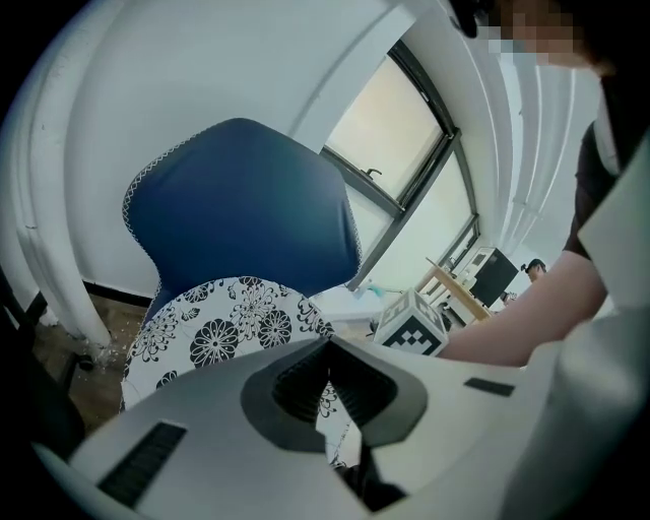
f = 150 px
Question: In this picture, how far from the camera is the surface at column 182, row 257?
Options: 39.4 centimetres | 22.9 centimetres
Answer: 22.9 centimetres

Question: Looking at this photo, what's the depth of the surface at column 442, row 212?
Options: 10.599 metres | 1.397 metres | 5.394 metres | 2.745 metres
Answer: 1.397 metres

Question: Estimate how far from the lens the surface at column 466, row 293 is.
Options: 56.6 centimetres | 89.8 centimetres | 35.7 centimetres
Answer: 89.8 centimetres

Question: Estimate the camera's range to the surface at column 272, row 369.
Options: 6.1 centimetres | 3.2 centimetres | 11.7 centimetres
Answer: 6.1 centimetres

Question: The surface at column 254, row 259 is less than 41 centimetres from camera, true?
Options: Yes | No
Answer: Yes

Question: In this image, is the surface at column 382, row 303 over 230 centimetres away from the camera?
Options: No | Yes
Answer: No

